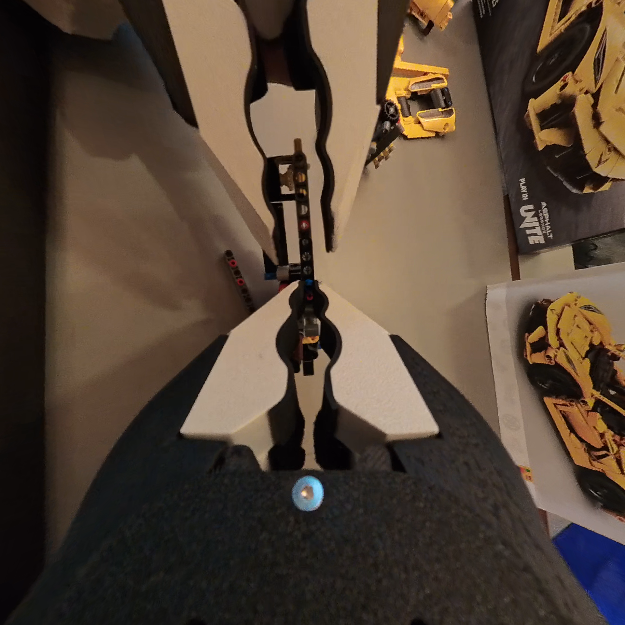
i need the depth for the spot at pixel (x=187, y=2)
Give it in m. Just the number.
0.082
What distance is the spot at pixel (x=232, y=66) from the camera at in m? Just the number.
0.091
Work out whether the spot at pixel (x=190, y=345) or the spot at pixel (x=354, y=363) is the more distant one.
spot at pixel (x=190, y=345)
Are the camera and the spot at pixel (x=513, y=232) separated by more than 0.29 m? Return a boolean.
true
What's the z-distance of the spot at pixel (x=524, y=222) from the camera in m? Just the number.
0.366
